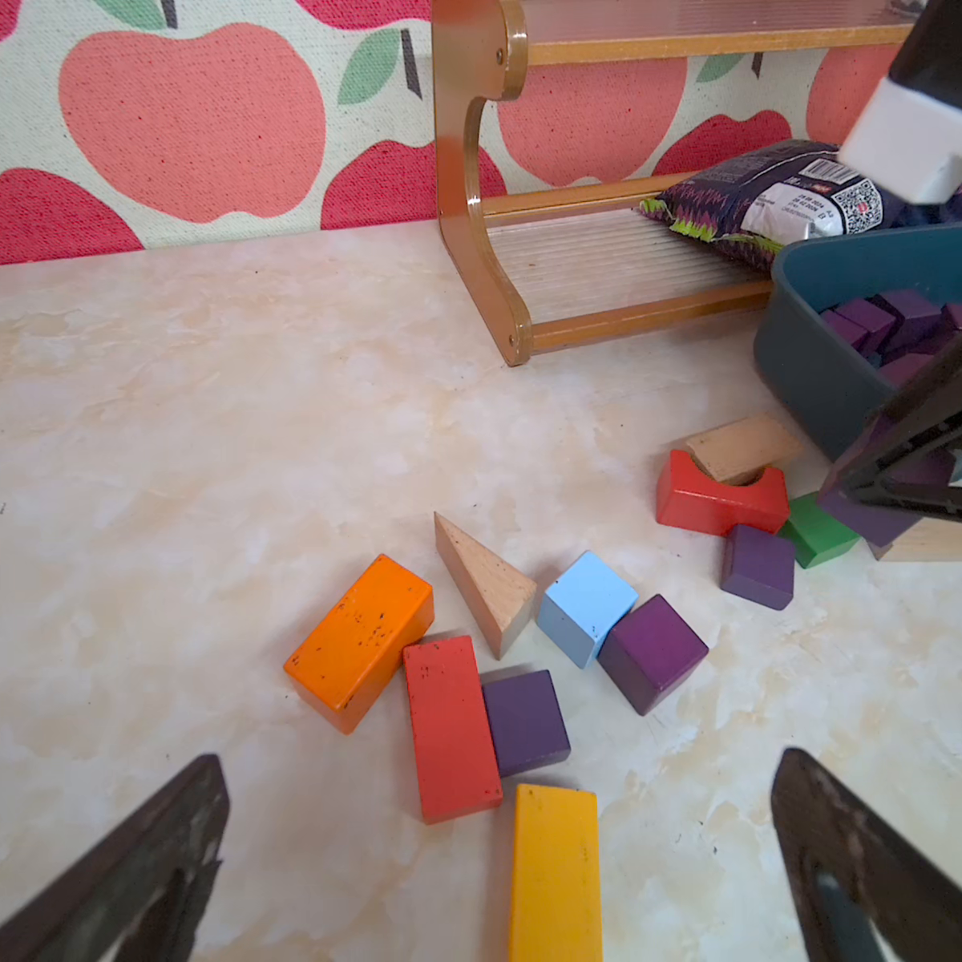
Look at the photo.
Question: Does the pale-blue cube at <584, 608> stay within the width that fits between gripper fingers opened to 85 millimetres?
Answer: Yes

Question: is a 80 millimetres opening between the fingers too small for the orange cuboid at <361, 641>?
Answer: No

Question: Locate the orange cuboid at <361, 641> first; is the pale-blue cube at <584, 608> on its left or right side in the image?
Answer: Right

Question: How should the orange cuboid at <361, 641> be displaced, using the camera's left/right, up/down and forward/back directions, so that it sits where the red cuboid at <448, 728> is?
Answer: Right 35 millimetres, then down 30 millimetres, then back 5 millimetres

Question: In the camera image, is the tan wedge up or down from the yellow bar?
Answer: Up

Question: With respect to the pale-blue cube at <584, 608>, what is the relative position of the tan wedge at <482, 586> along the camera's left/right, up/down and forward/back axes?
Answer: Left 43 millimetres, then up 8 millimetres, then forward 5 millimetres

Question: Does the yellow bar appear to the left or to the right of the orange cuboid at <361, 641> in the frame?
Answer: Right

